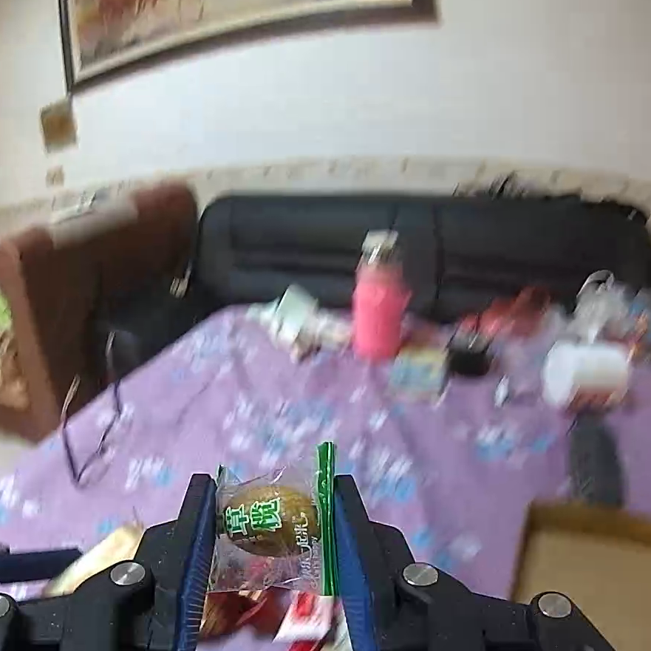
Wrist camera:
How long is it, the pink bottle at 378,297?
~20.4 centimetres.
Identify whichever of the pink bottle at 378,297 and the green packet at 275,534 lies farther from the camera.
The pink bottle.
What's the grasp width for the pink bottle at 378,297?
~8.7 centimetres.
